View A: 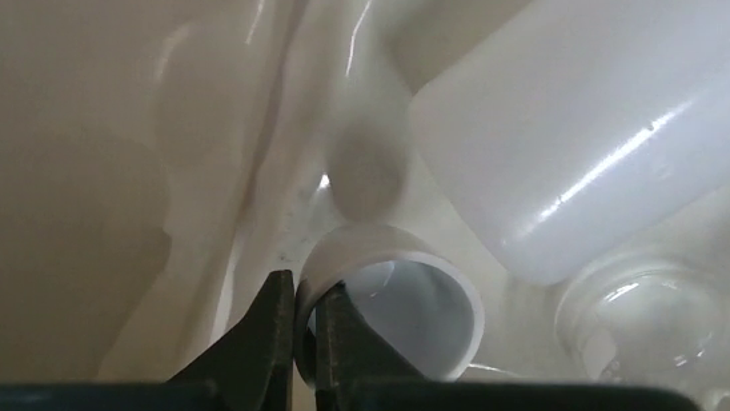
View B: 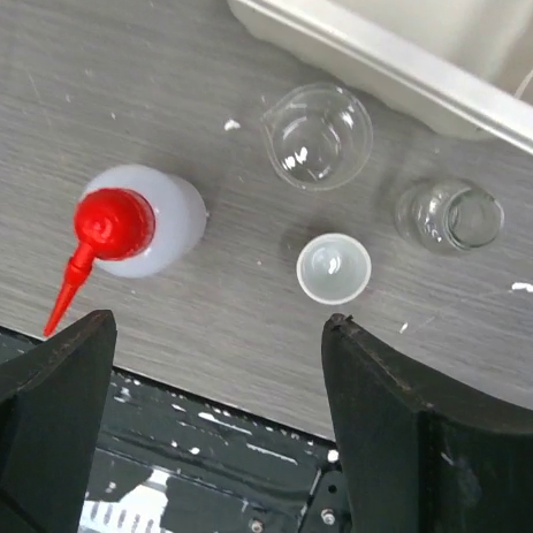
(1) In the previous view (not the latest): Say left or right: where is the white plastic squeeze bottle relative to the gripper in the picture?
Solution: right
